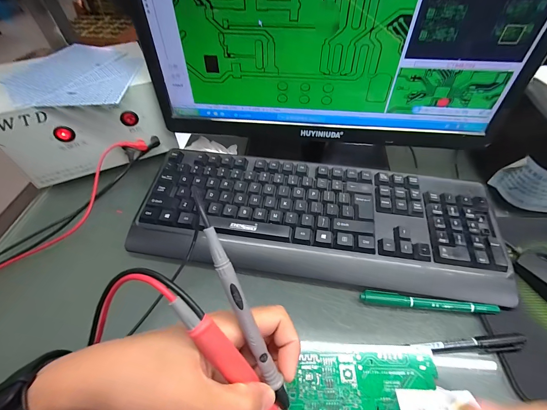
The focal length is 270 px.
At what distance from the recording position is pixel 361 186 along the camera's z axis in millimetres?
348

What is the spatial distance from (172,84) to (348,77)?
0.722 ft

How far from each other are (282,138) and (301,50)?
0.26 m

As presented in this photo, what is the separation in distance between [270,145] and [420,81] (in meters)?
0.32

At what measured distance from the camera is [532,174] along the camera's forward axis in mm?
328

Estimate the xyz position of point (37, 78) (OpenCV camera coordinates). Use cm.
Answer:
(-30.7, -16.5, 35.3)

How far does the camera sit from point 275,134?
1.842ft

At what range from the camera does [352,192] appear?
34.2 centimetres

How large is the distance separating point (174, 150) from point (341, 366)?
0.34 meters

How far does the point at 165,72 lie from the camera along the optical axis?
337mm

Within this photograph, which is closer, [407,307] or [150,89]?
[407,307]

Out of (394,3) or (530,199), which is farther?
(530,199)

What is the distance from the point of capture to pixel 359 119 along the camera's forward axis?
14.09 inches

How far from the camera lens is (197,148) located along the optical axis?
43.8 cm

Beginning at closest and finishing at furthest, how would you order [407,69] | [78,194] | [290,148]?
[407,69] < [78,194] < [290,148]

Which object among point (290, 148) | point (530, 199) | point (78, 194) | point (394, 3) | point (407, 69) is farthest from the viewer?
point (290, 148)

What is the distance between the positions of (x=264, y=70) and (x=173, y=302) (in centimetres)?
28.1

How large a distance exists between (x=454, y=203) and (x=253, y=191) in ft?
0.82

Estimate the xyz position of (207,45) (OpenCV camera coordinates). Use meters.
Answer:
(-0.075, -0.183, 0.311)

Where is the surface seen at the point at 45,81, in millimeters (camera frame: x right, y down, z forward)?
(-289, -157, 344)

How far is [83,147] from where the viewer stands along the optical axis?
1.248ft

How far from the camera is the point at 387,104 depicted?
332 millimetres

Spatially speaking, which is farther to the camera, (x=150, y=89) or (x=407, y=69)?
(x=150, y=89)
